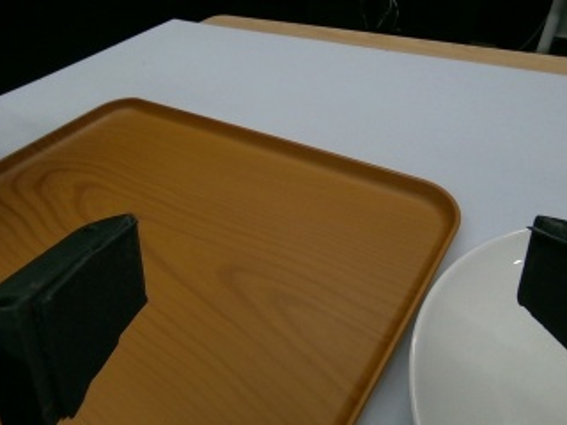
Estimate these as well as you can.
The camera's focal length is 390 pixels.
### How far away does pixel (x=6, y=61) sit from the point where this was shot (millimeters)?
Pixel (x=6, y=61) appears at a camera distance of 1011mm.

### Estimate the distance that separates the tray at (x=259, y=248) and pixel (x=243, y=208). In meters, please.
Measured in 3D, the distance from the tray at (x=259, y=248) to pixel (x=243, y=208) is 0.043m.

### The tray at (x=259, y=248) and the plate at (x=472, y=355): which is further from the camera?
Seen from the camera, of the tray at (x=259, y=248) and the plate at (x=472, y=355) the further one is the tray.

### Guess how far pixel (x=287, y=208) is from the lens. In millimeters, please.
The distance from the camera to pixel (x=287, y=208) is 272mm.

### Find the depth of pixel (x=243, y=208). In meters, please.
In this image, the depth of pixel (x=243, y=208) is roughly 0.279m.

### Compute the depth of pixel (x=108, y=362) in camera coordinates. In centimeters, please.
Pixel (x=108, y=362) appears at a camera distance of 20.4cm.

